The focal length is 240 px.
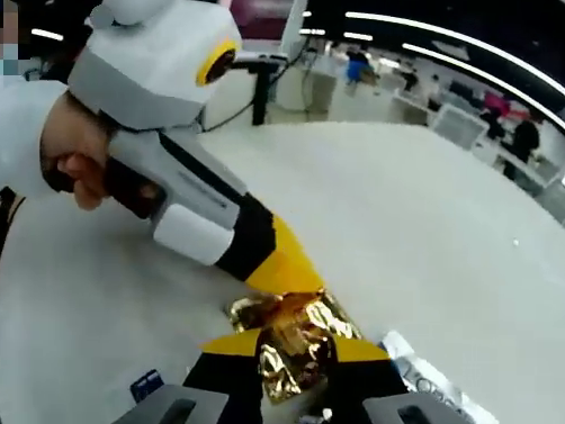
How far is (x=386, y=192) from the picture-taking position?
26.9cm

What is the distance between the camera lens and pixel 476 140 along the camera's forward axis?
1.213 m

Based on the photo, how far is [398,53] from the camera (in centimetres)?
285.0

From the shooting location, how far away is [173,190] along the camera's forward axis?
0.082 m

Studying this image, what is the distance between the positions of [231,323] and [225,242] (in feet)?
0.189

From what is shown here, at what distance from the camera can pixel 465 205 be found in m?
0.291

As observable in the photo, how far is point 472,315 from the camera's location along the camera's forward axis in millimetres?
133

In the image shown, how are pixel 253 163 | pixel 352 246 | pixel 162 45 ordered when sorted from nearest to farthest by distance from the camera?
pixel 162 45, pixel 352 246, pixel 253 163

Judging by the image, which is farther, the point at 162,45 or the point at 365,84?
the point at 365,84

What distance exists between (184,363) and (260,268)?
0.220 ft

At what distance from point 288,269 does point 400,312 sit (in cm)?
9.0

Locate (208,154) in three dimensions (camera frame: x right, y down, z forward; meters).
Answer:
(-0.046, -0.036, 0.142)

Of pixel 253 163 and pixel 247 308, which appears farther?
pixel 253 163

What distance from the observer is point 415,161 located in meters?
0.394

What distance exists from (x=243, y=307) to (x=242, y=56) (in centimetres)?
38.6

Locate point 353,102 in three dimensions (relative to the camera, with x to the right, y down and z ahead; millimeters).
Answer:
(736, -1166, 2261)

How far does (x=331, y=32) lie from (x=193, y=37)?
450.1 centimetres

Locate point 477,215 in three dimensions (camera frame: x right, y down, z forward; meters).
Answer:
(0.294, 0.001, 0.273)

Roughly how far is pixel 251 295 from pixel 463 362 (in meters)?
0.153

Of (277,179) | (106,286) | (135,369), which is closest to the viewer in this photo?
(135,369)

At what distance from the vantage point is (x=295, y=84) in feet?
9.990

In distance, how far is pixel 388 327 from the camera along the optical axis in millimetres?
127

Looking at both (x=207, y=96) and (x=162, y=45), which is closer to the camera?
(x=162, y=45)
